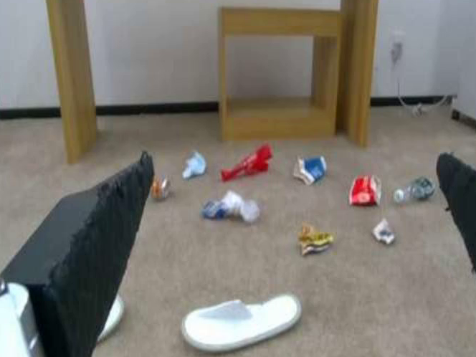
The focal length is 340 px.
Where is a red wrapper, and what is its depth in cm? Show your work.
Position in the image: (365, 193)
Edges: (350, 190), (381, 190)
Size in the image = 381 − 350 = 31 px
True size ≈ 10.8 cm
Depth = focal length × true size / size in the image = 340 × 10.8 / 31 = 118.5 cm
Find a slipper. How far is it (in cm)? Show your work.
Position in the image: (229, 325)
Edges: (184, 337), (300, 307)
Size in the image = √((300 − 184)² + (337 − 307)²) = 120 px
True size ≈ 25.5 cm
Depth = focal length × true size / size in the image = 340 × 25.5 / 120 = 72.2 cm
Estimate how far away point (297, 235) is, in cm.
104.4
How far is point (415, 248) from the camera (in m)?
1.002
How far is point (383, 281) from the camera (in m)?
0.883
